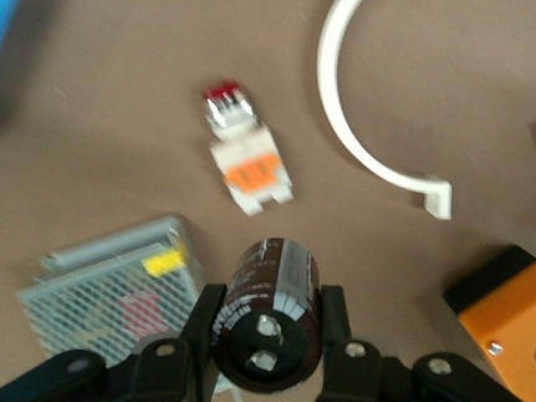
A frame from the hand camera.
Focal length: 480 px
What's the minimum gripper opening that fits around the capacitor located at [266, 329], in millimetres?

Approximately 28 mm.

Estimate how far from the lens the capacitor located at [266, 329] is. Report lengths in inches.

Approximately 5.2 in.

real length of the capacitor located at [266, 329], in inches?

Approximately 2.0 in.

